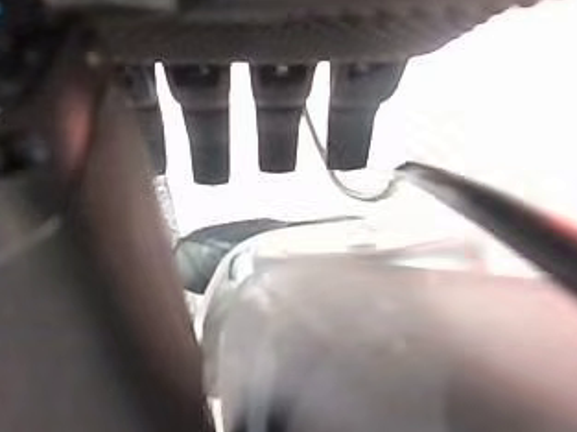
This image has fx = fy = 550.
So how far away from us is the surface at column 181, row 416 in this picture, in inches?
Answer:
In this image, the depth of the surface at column 181, row 416 is roughly 3.2 inches.
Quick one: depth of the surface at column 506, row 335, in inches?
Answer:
The range from the camera to the surface at column 506, row 335 is 3.2 inches.
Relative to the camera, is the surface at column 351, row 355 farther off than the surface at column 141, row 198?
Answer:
Yes.
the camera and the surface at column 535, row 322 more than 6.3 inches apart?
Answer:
No.
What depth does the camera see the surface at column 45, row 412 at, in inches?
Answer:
Measured from the camera, the surface at column 45, row 412 is 2.6 inches away.
